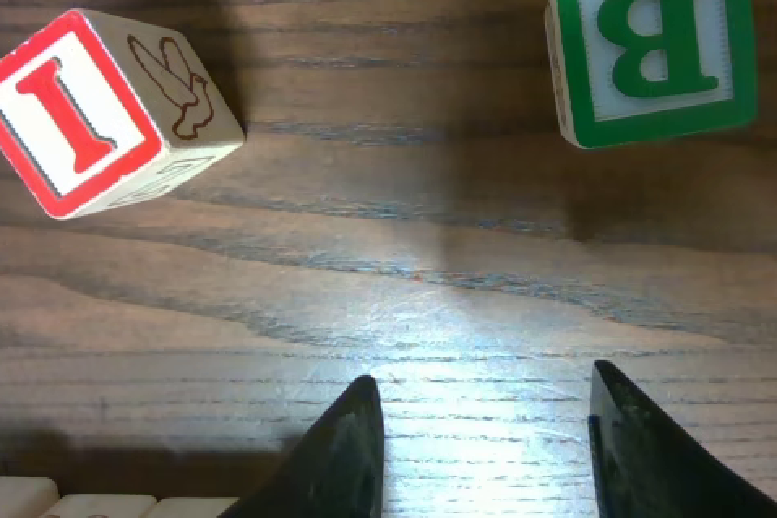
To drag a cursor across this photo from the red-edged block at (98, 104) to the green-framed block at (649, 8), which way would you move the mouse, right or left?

Right.

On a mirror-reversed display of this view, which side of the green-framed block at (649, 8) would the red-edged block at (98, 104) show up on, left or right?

Right.

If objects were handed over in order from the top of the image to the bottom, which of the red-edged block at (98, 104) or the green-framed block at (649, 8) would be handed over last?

The red-edged block.

